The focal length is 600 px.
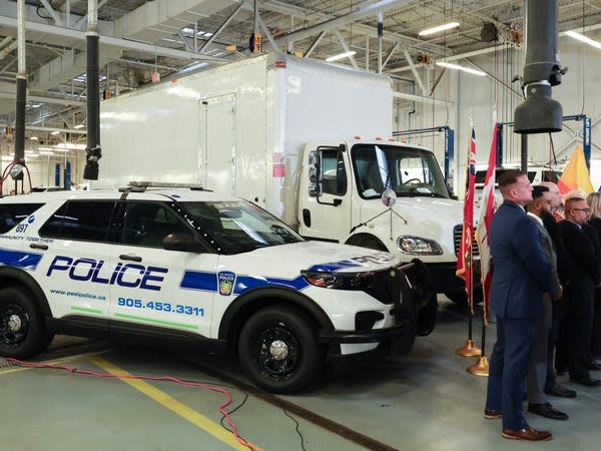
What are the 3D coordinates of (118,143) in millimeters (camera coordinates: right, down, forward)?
(-3332, -1501, 11365)

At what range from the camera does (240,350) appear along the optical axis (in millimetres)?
4995

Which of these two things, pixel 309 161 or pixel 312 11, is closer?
pixel 309 161

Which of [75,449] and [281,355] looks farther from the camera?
[281,355]

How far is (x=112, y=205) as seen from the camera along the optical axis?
5754mm

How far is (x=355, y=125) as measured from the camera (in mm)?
8709

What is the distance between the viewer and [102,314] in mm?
5476

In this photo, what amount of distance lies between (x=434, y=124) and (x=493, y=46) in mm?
4269

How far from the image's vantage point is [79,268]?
559 cm

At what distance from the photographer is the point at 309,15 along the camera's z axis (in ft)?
60.4

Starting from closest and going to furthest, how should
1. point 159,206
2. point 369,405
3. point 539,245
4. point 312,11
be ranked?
point 539,245 → point 369,405 → point 159,206 → point 312,11

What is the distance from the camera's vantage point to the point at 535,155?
22.0 meters

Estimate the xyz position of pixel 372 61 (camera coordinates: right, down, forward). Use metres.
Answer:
(2.95, -6.74, 24.77)

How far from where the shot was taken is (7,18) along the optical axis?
1324 centimetres

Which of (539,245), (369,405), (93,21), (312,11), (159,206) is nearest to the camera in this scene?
(539,245)

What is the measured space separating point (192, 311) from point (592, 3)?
711 inches

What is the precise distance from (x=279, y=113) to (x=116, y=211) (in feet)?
9.73

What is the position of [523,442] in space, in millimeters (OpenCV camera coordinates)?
(1479, 1441, 3932)

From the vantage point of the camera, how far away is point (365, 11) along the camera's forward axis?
14.1 m

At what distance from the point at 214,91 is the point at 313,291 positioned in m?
5.01

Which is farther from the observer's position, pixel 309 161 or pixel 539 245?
pixel 309 161

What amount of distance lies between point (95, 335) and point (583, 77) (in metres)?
20.0

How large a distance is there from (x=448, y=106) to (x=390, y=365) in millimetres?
20889
